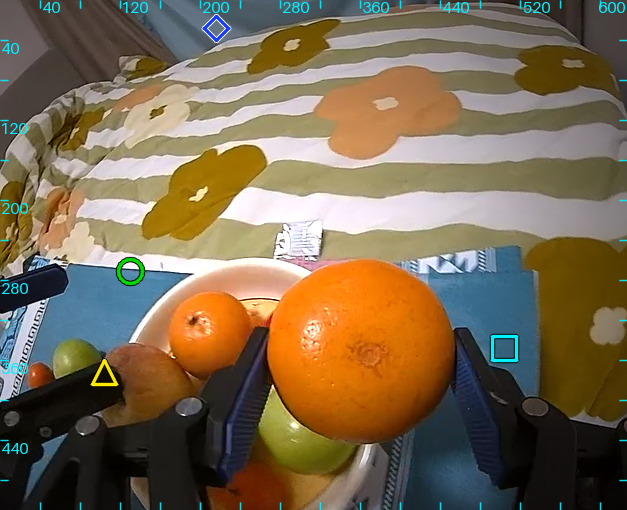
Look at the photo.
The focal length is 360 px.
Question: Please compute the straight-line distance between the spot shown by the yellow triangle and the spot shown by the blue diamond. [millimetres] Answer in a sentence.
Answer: The distance from the spot shown by the yellow triangle to the spot shown by the blue diamond is 1611 mm.

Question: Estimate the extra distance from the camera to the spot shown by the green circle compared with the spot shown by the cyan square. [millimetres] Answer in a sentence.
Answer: Along the viewing axis, the spot shown by the green circle lies beyond the spot shown by the cyan square by 174 mm.

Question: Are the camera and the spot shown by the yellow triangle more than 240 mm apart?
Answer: No

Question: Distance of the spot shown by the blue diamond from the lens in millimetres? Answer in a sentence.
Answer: From the viewpoint of this photo, the spot shown by the blue diamond is 1309 mm away.

